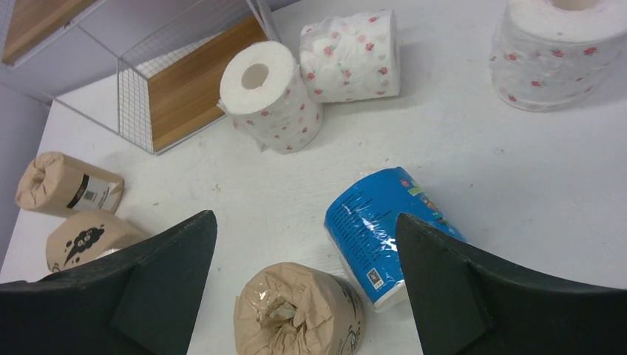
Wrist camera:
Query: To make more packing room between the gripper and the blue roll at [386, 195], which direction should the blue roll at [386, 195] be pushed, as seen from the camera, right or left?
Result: Right
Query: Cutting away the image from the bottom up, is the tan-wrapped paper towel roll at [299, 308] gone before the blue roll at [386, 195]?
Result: Yes
